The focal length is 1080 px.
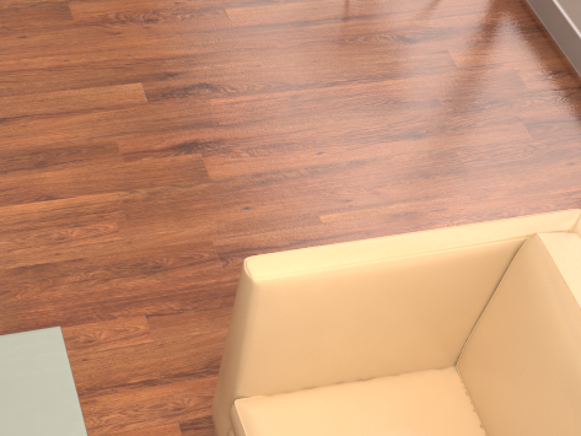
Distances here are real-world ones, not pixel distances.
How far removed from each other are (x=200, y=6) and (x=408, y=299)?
2.05m

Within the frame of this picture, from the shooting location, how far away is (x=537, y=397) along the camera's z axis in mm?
2439

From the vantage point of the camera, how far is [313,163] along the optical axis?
374 centimetres

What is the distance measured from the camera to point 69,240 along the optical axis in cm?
333

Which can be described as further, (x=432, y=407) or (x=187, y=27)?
(x=187, y=27)

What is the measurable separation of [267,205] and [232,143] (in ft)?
0.98

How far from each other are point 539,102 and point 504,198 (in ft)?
1.82

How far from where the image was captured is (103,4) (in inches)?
162

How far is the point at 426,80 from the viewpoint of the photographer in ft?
13.6

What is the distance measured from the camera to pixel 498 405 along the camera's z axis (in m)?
2.57

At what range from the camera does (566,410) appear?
7.73ft

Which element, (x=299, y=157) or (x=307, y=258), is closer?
(x=307, y=258)

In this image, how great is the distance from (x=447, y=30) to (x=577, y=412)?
233 cm

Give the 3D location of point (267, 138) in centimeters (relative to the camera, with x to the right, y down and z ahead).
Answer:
(-8, -27, 378)

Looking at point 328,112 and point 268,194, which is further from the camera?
point 328,112

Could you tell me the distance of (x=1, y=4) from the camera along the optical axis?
4.02 meters

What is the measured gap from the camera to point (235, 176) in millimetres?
3636

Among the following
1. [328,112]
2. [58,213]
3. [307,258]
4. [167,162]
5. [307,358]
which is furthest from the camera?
[328,112]

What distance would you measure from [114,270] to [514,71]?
1.83m

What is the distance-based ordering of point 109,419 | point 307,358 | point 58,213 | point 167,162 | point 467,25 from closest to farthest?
point 307,358 → point 109,419 → point 58,213 → point 167,162 → point 467,25

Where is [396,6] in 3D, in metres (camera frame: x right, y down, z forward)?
(0.41, -0.83, 4.41)

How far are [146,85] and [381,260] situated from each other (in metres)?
1.70

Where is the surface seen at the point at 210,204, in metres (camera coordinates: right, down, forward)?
(-0.26, -0.04, 3.53)
